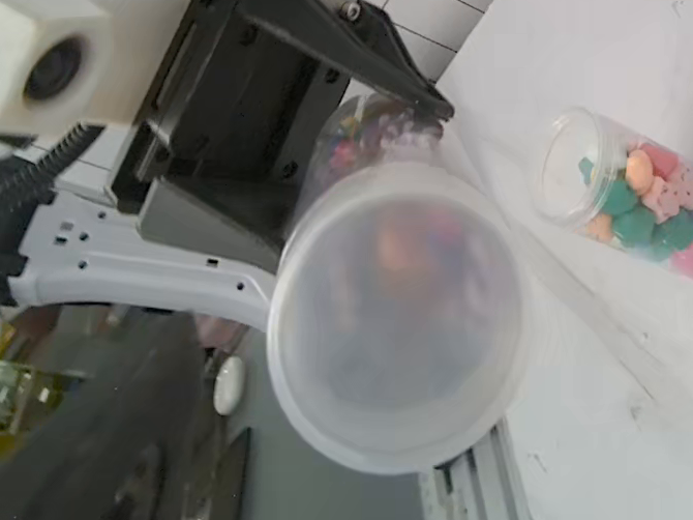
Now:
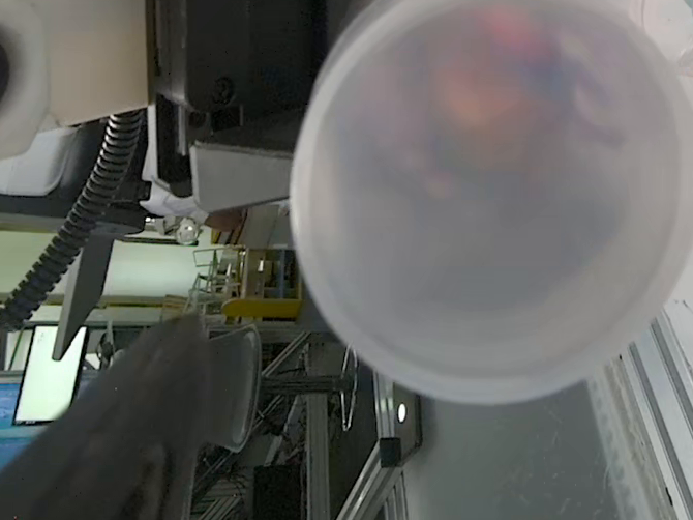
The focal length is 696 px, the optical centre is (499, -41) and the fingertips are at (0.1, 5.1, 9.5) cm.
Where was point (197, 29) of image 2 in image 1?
[202, 90]
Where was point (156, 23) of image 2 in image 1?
[170, 69]
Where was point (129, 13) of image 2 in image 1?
[154, 54]
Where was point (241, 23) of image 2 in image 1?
[234, 98]
